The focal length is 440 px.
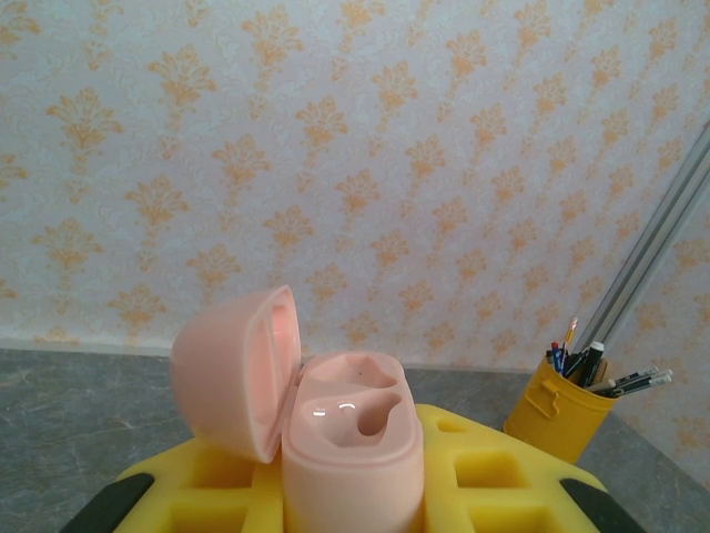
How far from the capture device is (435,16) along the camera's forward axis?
466 millimetres

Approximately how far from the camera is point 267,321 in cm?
7.7

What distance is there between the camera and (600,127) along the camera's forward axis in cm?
61.9

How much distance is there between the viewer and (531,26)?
1.677ft

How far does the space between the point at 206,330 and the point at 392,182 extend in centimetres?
49.0

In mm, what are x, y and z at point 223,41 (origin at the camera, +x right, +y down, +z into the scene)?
(-118, -211, 405)

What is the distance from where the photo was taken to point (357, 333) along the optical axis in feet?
2.026

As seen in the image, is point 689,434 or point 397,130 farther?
point 689,434

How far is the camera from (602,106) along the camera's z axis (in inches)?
23.70

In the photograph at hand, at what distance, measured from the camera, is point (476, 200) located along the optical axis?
594mm

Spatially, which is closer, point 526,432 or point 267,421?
point 267,421

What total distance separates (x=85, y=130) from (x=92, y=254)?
0.124 meters

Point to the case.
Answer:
(353,444)

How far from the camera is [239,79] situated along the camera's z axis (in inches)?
16.68

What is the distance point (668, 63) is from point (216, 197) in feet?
2.118

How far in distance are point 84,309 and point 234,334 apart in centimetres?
48.2

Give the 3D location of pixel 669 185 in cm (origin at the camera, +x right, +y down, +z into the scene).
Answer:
(53.8, -13.7, 72.7)

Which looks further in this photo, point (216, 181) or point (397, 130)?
point (397, 130)
